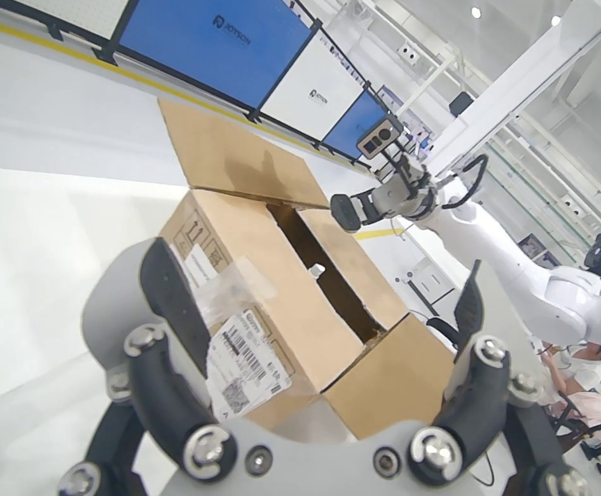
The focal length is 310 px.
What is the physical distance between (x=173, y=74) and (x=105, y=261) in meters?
2.64

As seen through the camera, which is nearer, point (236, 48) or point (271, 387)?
point (271, 387)

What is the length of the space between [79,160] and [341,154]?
12.970ft

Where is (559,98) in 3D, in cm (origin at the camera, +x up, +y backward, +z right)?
(275.4, -501.0, 472.9)

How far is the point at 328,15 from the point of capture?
5.29 m

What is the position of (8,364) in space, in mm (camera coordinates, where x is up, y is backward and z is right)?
(-100, -261, -250)

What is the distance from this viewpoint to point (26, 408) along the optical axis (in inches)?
9.85

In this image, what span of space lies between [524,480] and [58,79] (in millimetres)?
2282

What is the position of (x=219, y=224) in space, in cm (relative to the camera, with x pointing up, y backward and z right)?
(2.4, -31.1, -8.1)

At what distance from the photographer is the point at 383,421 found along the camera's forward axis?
0.843ft

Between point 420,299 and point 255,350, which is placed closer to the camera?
point 255,350

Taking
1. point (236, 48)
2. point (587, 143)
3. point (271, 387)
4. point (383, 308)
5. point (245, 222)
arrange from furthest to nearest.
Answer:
point (587, 143)
point (236, 48)
point (383, 308)
point (245, 222)
point (271, 387)

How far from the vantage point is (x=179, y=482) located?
58 mm

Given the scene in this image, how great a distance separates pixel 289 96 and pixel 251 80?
56.0 centimetres

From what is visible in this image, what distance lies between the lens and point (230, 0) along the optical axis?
219.5cm

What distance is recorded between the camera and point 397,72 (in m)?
5.51

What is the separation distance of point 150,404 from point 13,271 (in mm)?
351

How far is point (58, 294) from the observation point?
325mm

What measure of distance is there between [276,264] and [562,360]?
2606 millimetres

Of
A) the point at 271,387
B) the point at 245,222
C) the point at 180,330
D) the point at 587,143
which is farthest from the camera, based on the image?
the point at 587,143

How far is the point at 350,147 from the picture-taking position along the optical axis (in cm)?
479.0

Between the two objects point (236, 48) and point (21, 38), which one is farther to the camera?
point (236, 48)

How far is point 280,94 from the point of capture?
10.603 feet
